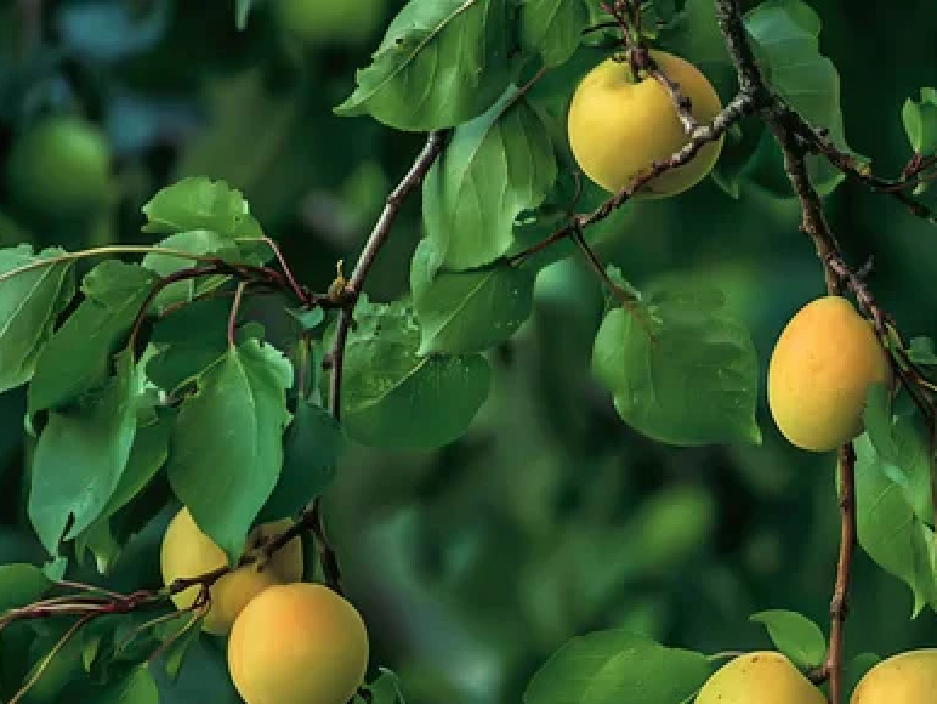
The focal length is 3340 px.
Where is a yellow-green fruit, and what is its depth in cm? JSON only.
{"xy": [639, 125], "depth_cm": 90.5}
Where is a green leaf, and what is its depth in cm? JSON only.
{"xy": [236, 428], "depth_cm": 86.1}
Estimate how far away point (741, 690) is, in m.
0.881
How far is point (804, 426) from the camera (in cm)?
87.3
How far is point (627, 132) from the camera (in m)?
0.906
